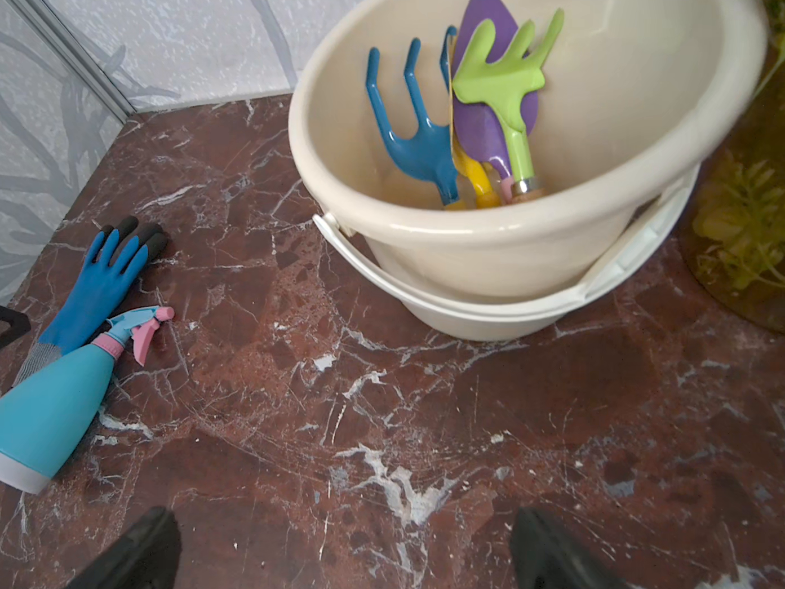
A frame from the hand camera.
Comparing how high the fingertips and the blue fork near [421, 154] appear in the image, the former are lower.
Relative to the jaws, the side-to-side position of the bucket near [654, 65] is 165 millimetres to the right.
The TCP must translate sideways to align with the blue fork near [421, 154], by 56 millimetres to the right.
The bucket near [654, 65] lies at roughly 204 millimetres from the camera.
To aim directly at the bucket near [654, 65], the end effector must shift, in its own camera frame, up.
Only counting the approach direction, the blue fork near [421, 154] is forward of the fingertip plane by 238 millimetres.
